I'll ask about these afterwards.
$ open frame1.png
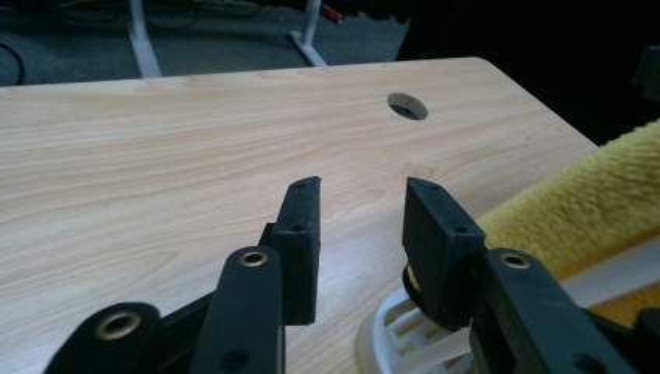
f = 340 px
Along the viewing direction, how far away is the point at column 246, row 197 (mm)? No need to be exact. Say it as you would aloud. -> two hundred forty millimetres
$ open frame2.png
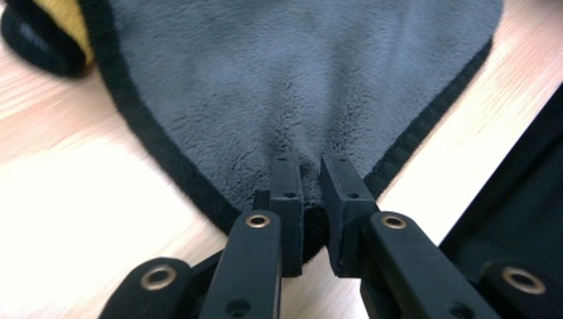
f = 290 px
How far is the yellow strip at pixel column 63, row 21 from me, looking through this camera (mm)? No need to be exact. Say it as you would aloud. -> one hundred forty-six millimetres
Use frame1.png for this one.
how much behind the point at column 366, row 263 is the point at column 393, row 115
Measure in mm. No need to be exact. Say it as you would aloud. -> one hundred thirty millimetres
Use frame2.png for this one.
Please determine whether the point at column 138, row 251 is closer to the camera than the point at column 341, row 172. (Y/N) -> N
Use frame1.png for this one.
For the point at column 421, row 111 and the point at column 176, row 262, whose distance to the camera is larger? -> the point at column 421, row 111
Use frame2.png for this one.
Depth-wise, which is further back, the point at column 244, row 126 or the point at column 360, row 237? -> the point at column 244, row 126
